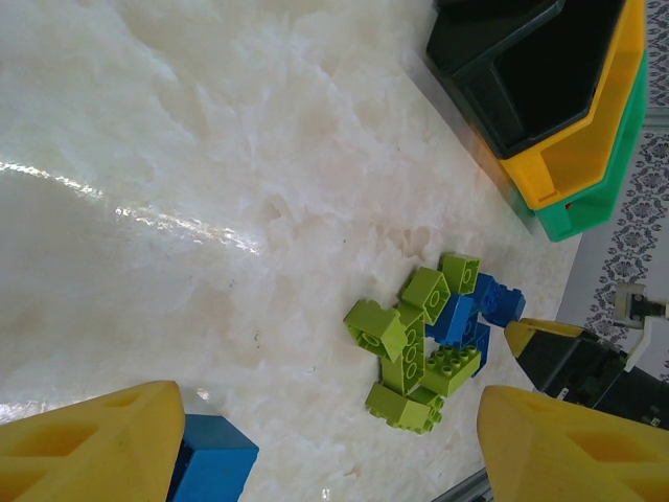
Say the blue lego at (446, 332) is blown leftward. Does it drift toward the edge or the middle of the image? the middle
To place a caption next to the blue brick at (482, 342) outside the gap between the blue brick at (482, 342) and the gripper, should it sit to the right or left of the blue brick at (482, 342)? right
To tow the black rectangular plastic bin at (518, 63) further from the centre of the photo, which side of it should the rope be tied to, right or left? right
